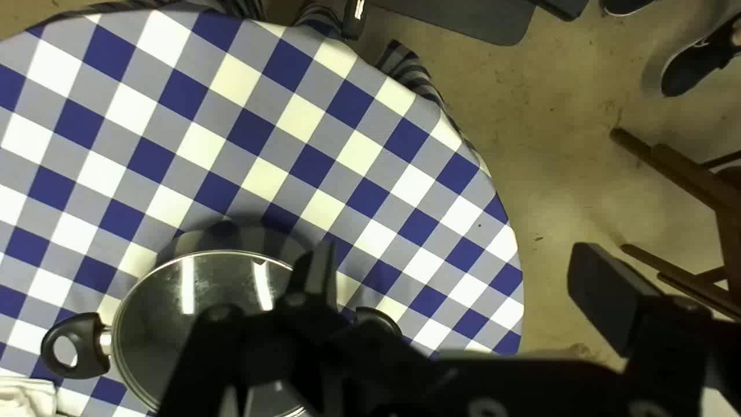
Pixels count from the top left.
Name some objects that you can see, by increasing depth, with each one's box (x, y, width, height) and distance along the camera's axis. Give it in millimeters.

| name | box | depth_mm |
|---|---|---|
| blue checkered tablecloth | [0, 5, 524, 412] | 470 |
| black cooking pot | [41, 221, 265, 196] | 527 |
| black shoe | [661, 13, 80, 84] | 1183 |

